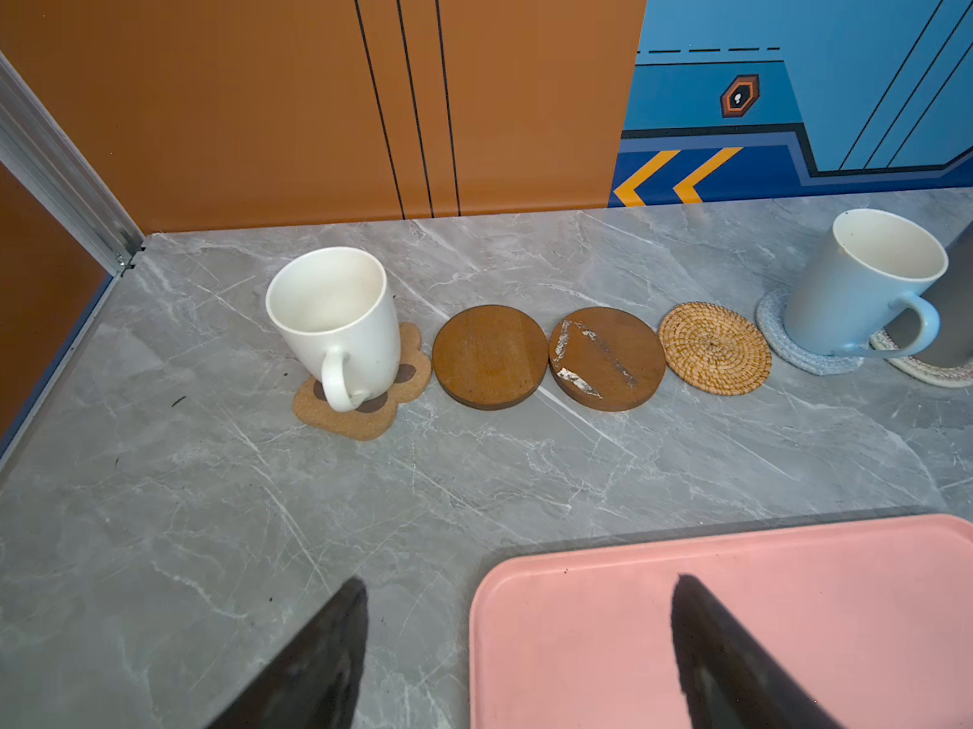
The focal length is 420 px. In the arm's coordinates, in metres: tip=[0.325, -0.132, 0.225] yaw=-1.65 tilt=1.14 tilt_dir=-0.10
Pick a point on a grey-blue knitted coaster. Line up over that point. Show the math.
Grey-blue knitted coaster: at (778, 335)
Going straight down, the gripper lands at: (503, 676)
Gap right in the image ≈ 0.270 m
Gap up in the image ≈ 0.257 m
Image right, in the arm's axes = (cos(yaw), sin(yaw)) = (cos(-1.65), sin(-1.65)) = (-0.079, -0.997)
Image up, in the arm's axes = (-sin(yaw), cos(yaw)) = (0.997, -0.079)
Move = gap right × image right + gap up × image up = 0.270 × (-0.079, -0.997) + 0.257 × (0.997, -0.079) = (0.235, -0.289) m
Target = tip + move = (0.325, -0.132) + (0.235, -0.289) = (0.560, -0.421) m
Length of the move = √(0.235² + (-0.289)²) = 0.372 m
Lined up to begin with (within 0.02 m)? 0.372 ≥ 0.02, so no
